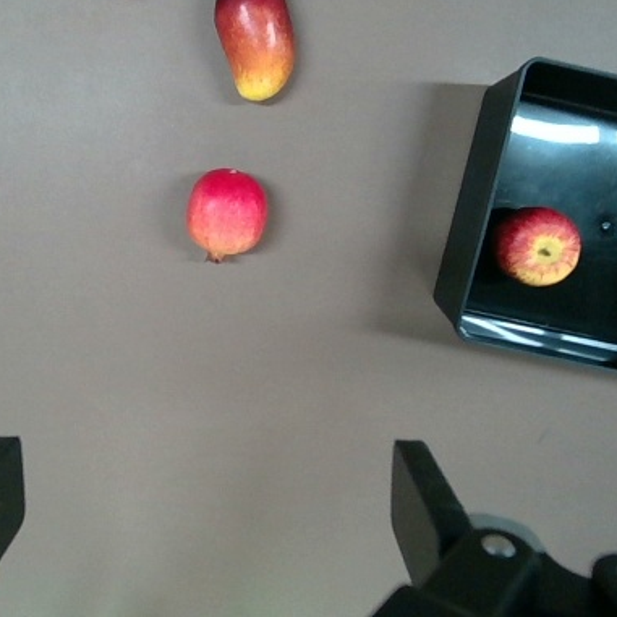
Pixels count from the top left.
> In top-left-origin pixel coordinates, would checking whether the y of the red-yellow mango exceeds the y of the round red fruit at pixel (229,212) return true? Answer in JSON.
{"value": "no"}
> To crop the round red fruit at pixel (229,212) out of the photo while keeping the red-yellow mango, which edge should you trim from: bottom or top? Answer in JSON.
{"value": "bottom"}
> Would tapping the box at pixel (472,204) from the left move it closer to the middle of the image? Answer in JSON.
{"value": "no"}
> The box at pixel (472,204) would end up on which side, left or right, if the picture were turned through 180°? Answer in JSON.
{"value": "left"}
